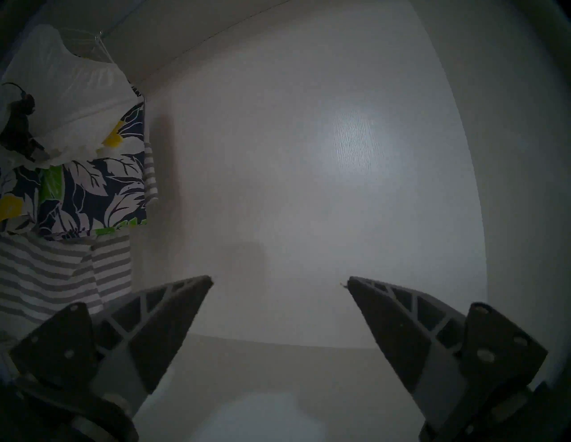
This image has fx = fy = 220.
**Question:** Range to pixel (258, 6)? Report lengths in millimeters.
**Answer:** Somewhere near 530 mm.

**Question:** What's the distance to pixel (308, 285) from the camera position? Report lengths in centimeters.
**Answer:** Approximately 50.1 cm.

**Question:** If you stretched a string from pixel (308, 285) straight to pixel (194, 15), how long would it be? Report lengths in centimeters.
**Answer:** Close to 80.3 cm.

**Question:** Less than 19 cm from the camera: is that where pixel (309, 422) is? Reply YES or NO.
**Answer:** NO

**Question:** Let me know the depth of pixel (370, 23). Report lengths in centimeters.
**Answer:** 44.8 cm or so.

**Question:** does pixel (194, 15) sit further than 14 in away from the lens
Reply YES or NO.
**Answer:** YES

